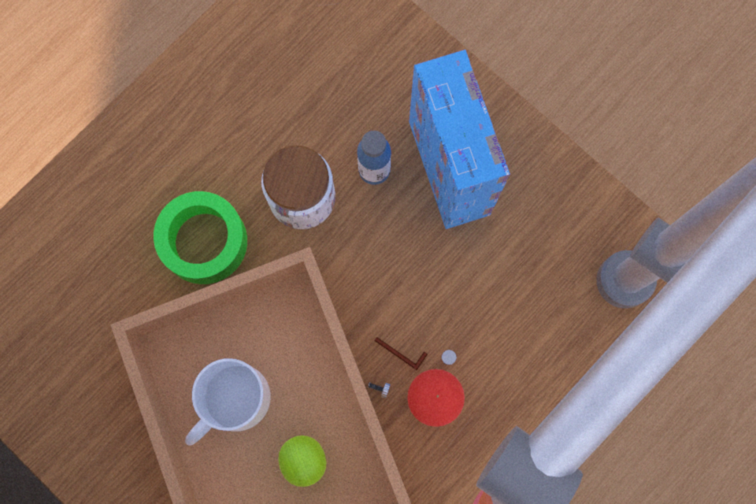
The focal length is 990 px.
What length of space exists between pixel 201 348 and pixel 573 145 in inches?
21.96

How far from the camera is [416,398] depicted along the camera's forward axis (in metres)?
1.208

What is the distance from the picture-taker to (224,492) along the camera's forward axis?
48.80 inches

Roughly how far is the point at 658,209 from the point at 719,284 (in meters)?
1.666

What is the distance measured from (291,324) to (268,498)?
0.716 ft

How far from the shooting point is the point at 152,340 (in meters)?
1.276

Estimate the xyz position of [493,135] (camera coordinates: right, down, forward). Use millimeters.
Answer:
(130, -131, 1116)

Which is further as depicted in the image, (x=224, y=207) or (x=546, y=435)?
(x=224, y=207)

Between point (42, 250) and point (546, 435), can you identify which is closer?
point (546, 435)

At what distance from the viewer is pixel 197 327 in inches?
50.34

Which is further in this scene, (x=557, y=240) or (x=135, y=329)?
(x=557, y=240)

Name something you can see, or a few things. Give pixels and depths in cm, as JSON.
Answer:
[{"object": "box", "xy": [456, 139], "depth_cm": 111.5}, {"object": "coin", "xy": [449, 357], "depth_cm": 127.2}]

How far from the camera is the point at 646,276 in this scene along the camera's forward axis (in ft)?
3.754

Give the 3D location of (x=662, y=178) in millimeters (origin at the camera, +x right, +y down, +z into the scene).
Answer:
(658, -170, 2297)

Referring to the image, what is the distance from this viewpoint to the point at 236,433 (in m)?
1.253

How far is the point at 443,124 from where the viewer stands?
1.119 meters

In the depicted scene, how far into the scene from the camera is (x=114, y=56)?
235.7cm

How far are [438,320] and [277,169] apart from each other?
28.5cm
